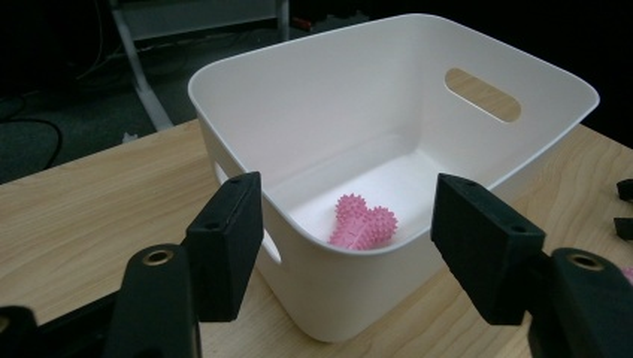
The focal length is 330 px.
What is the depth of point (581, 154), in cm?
42.0
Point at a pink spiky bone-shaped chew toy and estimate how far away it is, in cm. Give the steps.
Pixel: (366, 225)
Edges: (336, 218), (393, 232)
Apparent size = sqrt((393 - 336)^2 + (232 - 218)^2) = 59 px
Physical size ≈ 5.2 cm
Depth = focal length * physical size / apparent size = 330 * 5.2 / 59 = 29.1 cm
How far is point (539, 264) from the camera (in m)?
0.07
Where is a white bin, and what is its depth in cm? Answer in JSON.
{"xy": [333, 112], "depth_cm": 33.1}
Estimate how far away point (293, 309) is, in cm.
21.8
